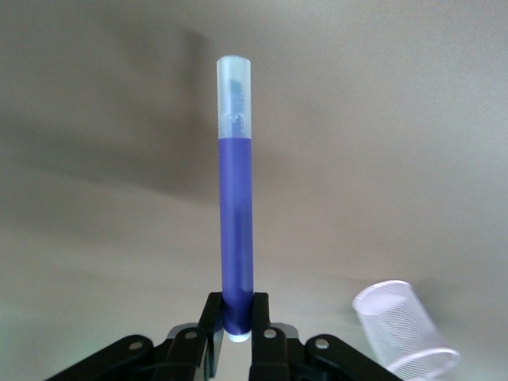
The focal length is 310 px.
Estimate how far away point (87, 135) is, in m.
0.217
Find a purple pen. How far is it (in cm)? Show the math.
Pixel: (233, 67)
Edges: (233, 55), (238, 341)
Size in pixels = sqrt((238 - 233)^2 + (341 - 55)^2) = 286 px
True size: about 13.0 cm
Depth = focal length * true size / size in pixels = 310 * 13.0 / 286 = 14.1 cm
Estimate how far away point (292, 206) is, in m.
0.291
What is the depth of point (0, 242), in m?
0.263
